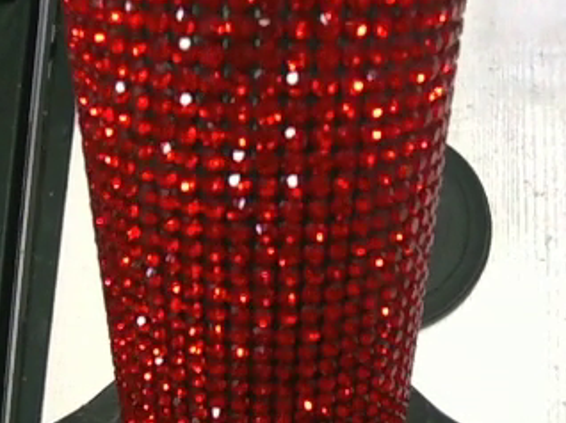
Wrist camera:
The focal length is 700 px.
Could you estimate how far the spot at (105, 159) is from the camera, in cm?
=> approx. 7.3 cm
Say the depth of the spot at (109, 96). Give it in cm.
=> approx. 7.0 cm
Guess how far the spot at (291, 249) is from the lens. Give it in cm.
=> approx. 7.0 cm
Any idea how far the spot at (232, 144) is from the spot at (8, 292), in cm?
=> approx. 39.1 cm
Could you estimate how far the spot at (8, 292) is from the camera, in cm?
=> approx. 41.8 cm
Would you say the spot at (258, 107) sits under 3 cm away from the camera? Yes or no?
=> no
